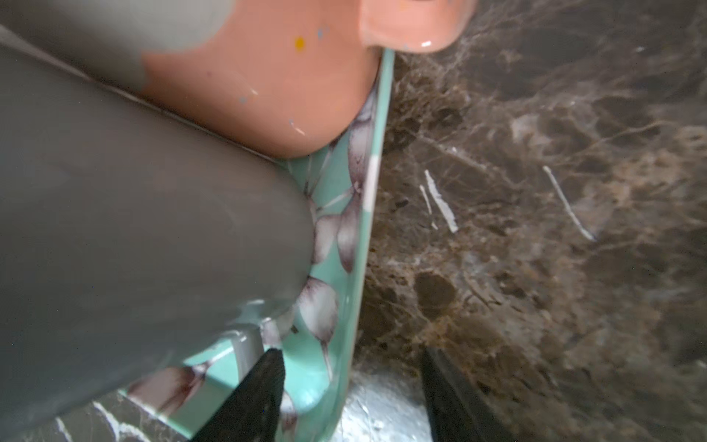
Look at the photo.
<question>Given the spot at pixel [464, 46] and the speckled peach mug near [260, 84], return the one closer to the camera.</question>
<answer>The speckled peach mug near [260, 84].</answer>
<question>The spot at pixel [464, 388] is how far from the camera?</question>
<answer>Approx. 70 mm.</answer>
<question>hey which is further back, the spot at pixel [384, 406] or the spot at pixel [112, 427]</question>
<answer>The spot at pixel [112, 427].</answer>
<question>What is the distance between the camera and the spot at pixel [475, 155]?</question>
<answer>Approx. 98 mm.</answer>
<question>Range to the spot at pixel [423, 316]?</question>
<answer>Approx. 100 mm.</answer>
<question>In this image, is the spot at pixel [292, 417] over 47 mm away from the camera? Write 1 for yes and 0 for no.</question>
<answer>1</answer>
